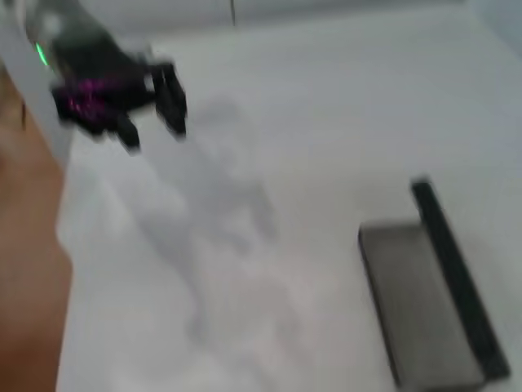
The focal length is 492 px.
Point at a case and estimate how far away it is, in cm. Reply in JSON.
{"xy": [432, 303], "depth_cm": 42.3}
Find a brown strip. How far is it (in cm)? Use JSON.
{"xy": [24, 270], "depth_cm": 128.5}
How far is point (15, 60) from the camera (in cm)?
80.1
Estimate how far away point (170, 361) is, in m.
0.405
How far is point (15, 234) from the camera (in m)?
1.375
